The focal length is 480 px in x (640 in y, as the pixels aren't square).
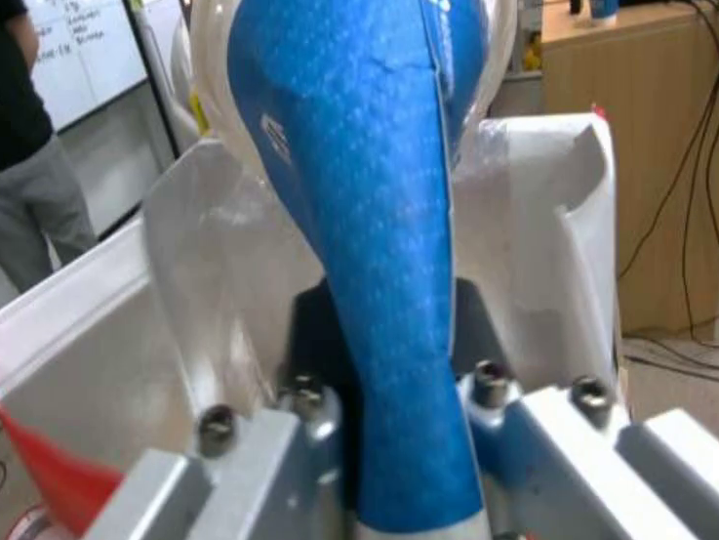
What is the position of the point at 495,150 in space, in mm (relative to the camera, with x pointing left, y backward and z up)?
(-73, -258, 49)

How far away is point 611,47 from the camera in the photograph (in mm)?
1051

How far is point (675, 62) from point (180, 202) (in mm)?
1116

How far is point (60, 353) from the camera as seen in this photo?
28.8 centimetres

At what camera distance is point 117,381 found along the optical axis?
329 millimetres

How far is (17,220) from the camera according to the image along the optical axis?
148.0 centimetres

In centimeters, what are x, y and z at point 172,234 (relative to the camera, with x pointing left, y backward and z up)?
(14.1, -34.8, 2.0)

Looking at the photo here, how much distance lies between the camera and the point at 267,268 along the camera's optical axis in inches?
14.45

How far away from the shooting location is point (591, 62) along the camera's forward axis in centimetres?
107.6

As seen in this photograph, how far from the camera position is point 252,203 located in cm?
34.9

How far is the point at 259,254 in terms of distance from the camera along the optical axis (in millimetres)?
364

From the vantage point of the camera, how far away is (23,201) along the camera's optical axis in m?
1.48

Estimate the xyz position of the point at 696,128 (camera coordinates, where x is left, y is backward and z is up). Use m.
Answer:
(-0.767, -1.093, 0.243)

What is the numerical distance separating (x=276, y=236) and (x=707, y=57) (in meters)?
1.09
